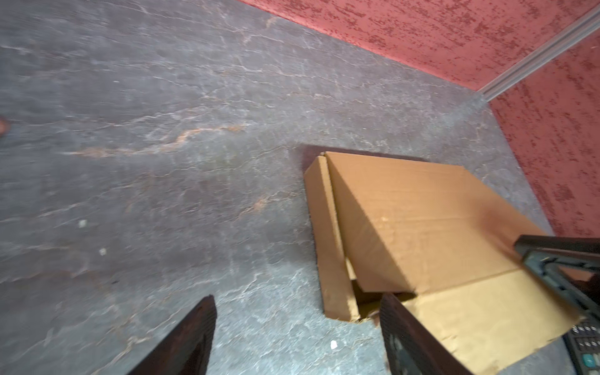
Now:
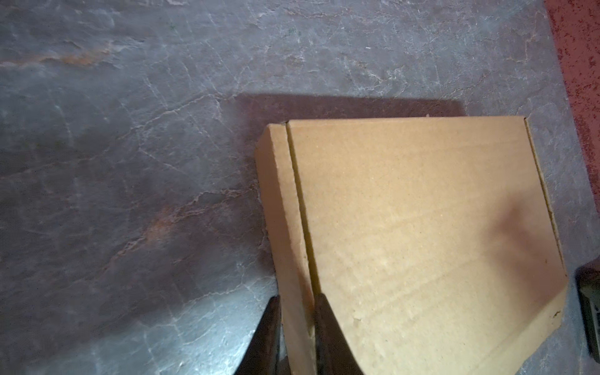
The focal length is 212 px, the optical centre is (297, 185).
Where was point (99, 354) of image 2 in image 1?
[232, 257]
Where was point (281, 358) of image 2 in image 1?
[316, 289]
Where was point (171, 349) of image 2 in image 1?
[262, 265]
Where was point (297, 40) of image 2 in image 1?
[325, 123]
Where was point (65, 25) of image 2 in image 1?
[229, 115]
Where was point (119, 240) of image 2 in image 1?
[243, 206]
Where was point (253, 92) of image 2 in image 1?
[303, 146]
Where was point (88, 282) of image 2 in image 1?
[230, 222]
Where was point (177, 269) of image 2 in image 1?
[266, 226]
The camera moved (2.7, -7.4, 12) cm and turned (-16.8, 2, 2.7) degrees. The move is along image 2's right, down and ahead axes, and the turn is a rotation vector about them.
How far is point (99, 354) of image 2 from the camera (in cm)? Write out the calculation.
Match in image 1: (232, 257)
Lens distortion: small, but non-square pixels can throw off triangulation
Depth ≈ 10.7 cm
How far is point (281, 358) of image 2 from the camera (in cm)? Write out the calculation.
Match in image 1: (316, 289)
Lens distortion: small, but non-square pixels can throw off triangulation
Depth ≈ 14.2 cm
